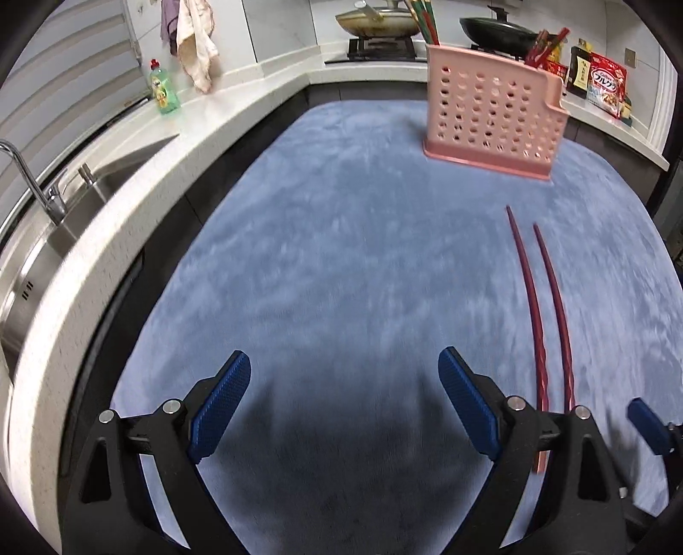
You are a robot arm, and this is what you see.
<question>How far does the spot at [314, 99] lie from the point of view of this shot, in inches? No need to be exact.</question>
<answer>Close to 24 in.</answer>
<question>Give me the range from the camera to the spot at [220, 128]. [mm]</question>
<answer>318 mm from the camera.</answer>
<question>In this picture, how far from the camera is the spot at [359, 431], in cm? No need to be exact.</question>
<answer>Approximately 13 cm.</answer>
